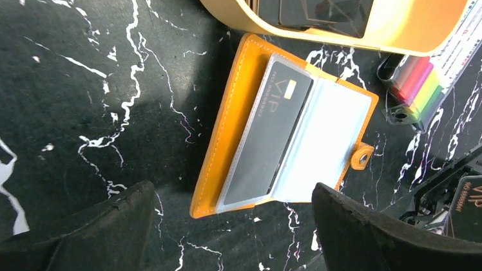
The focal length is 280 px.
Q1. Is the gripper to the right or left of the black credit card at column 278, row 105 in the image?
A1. left

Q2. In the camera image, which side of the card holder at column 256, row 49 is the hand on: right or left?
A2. left

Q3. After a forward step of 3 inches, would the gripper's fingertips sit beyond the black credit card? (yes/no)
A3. yes

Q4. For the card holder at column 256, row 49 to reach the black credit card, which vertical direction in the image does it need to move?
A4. down

